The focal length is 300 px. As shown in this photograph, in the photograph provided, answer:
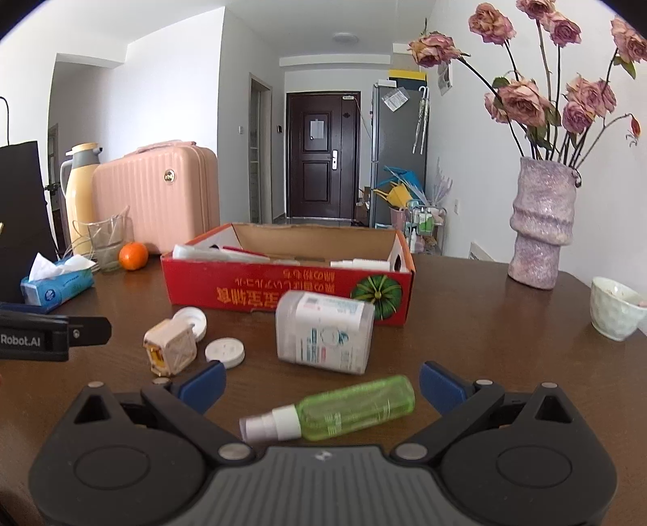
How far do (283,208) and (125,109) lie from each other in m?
2.94

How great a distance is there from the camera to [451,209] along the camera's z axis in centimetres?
182.9

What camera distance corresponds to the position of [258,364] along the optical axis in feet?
0.93

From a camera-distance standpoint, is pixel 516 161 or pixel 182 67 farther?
pixel 182 67

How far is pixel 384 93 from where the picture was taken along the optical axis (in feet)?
8.04

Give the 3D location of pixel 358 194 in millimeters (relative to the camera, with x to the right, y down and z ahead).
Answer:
(531, -1537, 4542)

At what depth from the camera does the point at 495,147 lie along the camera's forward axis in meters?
1.06

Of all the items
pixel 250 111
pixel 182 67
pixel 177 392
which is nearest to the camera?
pixel 177 392

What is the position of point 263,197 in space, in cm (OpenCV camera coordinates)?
(-82.2, -129.7, 391.4)

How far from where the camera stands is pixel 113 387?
0.753 ft

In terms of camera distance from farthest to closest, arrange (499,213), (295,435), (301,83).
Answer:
(301,83)
(499,213)
(295,435)

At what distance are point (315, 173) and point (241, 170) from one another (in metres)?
1.67

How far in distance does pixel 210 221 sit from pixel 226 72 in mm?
2713

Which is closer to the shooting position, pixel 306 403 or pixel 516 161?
pixel 306 403

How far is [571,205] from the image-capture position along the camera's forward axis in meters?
0.39

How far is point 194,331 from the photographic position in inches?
12.06

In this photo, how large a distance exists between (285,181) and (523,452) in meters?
4.96

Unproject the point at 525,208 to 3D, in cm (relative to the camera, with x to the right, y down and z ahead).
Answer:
(36.2, -15.1, 44.0)

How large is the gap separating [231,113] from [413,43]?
2.95 metres

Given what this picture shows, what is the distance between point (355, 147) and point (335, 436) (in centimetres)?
468.9

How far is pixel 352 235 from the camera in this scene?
1.757 ft

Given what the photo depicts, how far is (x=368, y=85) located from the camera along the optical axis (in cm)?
374.9

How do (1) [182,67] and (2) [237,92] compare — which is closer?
(1) [182,67]
